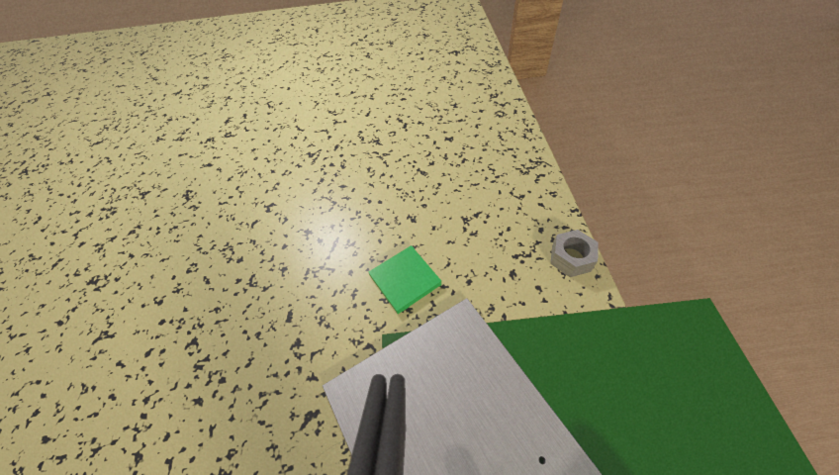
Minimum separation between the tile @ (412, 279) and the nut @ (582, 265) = 11.1 cm
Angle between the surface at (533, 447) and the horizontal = 0 deg
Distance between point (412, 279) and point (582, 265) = 16.1 cm
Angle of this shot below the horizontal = 54 deg
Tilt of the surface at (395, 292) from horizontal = 0 deg
